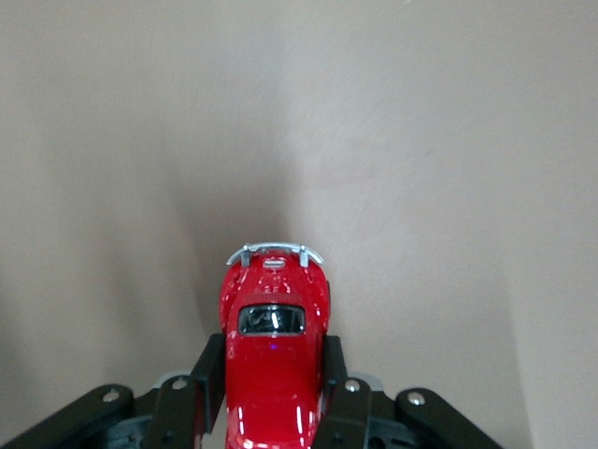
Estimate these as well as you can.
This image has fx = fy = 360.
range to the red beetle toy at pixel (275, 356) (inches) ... 5.1
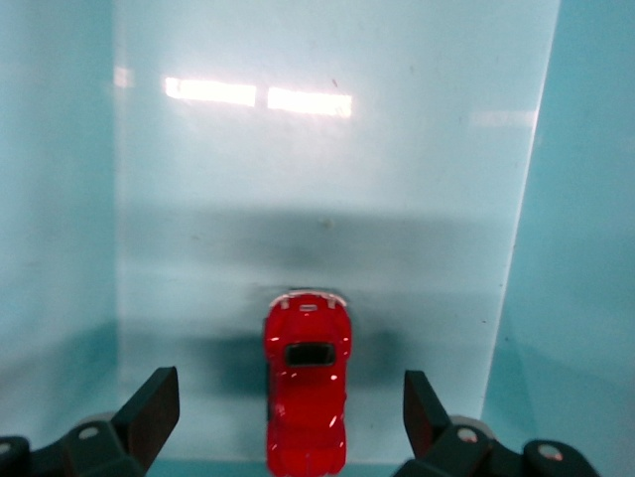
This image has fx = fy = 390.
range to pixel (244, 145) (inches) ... 7.7
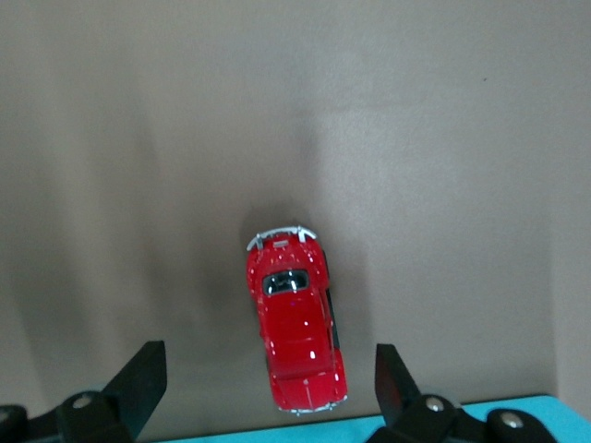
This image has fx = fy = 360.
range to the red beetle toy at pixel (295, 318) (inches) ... 7.3
